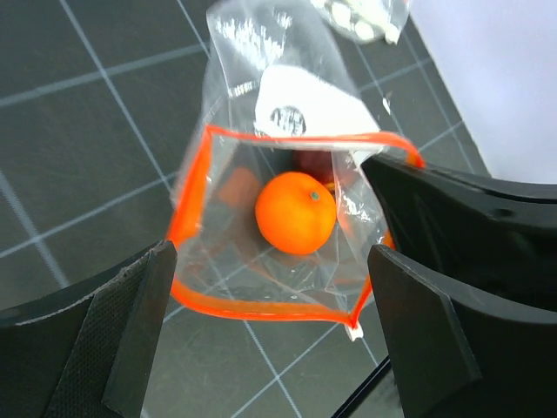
For the orange at pixel column 294, row 205, the width is 75 millimetres.
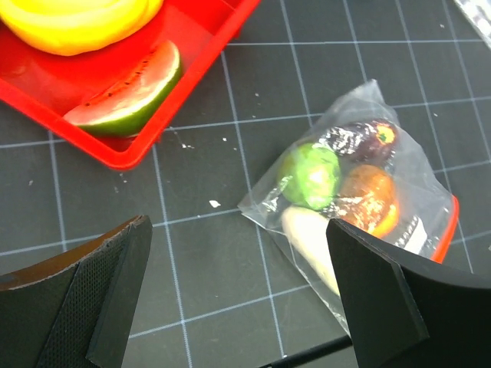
For the food at pixel column 309, row 172, the width is 63 millimetres.
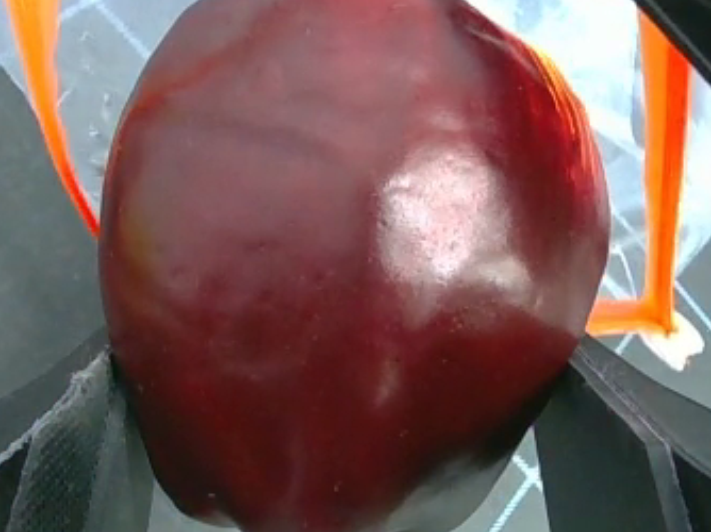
For the dark red fruit at pixel column 356, row 233, the width is 67 millimetres.
